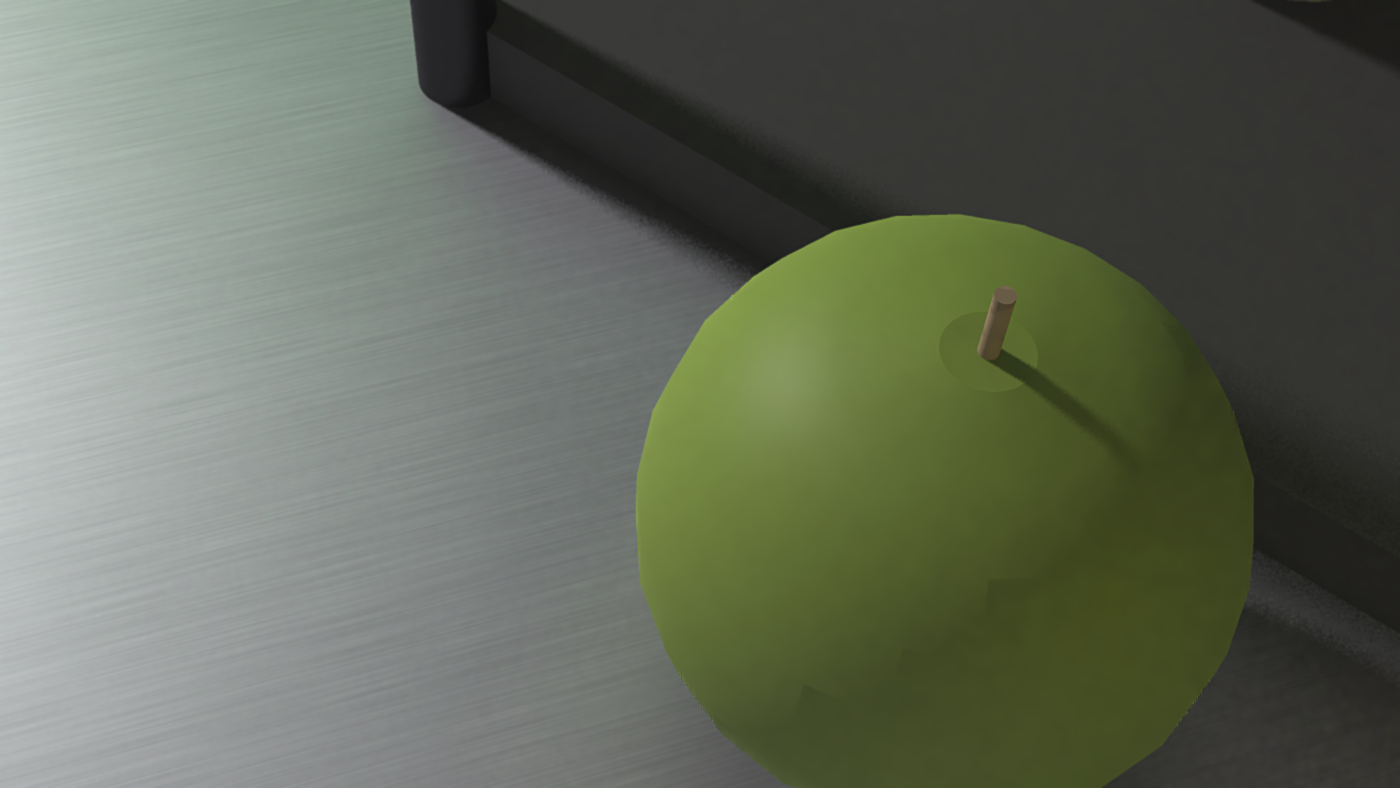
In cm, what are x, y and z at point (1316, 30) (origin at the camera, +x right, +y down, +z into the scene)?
(10.8, -6.4, 31.7)

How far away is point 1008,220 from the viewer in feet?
0.946

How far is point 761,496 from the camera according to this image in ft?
0.665

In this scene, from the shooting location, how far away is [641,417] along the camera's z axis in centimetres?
28.2

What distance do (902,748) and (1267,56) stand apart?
16.5 centimetres

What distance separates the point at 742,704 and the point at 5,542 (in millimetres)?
119

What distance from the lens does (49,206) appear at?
11.83 inches

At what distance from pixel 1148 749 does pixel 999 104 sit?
125mm

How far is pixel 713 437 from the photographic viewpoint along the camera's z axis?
0.209 metres

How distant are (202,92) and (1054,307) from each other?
0.567 feet

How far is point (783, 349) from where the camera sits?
20.9 cm

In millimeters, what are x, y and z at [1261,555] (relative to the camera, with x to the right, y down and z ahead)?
(85, 24, 273)

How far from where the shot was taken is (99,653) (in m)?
0.255

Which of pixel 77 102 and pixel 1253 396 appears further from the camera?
pixel 77 102

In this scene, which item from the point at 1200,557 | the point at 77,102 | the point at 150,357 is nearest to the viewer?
the point at 1200,557

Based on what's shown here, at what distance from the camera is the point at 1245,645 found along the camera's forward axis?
0.868 feet

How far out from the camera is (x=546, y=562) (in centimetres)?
26.7

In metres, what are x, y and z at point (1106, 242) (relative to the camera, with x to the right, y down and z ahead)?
(0.064, -0.024, 0.287)

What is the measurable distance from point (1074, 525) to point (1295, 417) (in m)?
0.088

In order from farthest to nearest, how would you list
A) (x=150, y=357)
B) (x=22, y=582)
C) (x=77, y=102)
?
(x=77, y=102) → (x=150, y=357) → (x=22, y=582)

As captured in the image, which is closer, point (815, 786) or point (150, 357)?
point (815, 786)

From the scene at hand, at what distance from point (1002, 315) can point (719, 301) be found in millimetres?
105

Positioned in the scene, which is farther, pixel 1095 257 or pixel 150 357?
pixel 150 357
